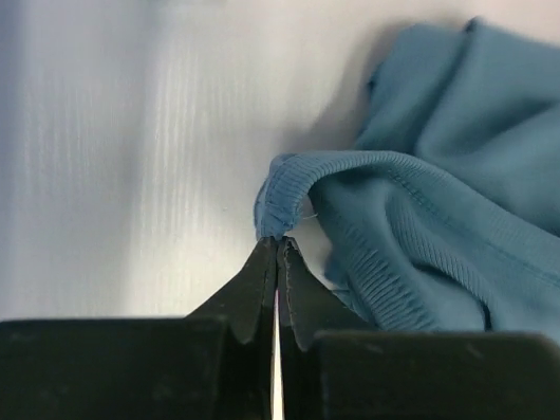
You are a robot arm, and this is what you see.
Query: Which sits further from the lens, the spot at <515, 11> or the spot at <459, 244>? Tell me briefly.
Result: The spot at <515, 11> is the farther one.
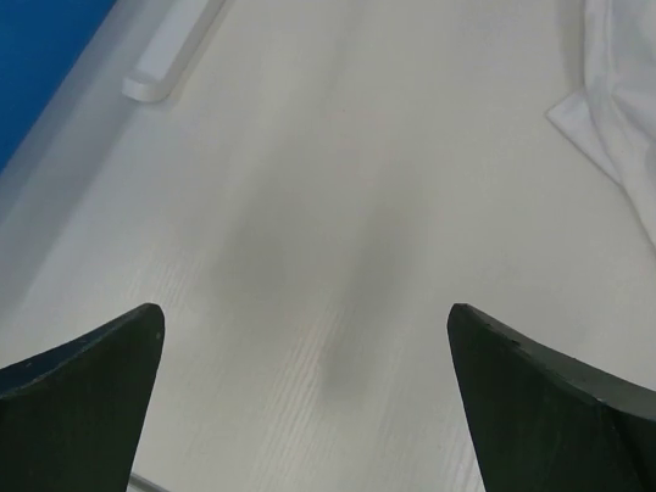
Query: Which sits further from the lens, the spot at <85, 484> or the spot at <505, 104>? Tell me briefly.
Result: The spot at <505, 104> is the farther one.
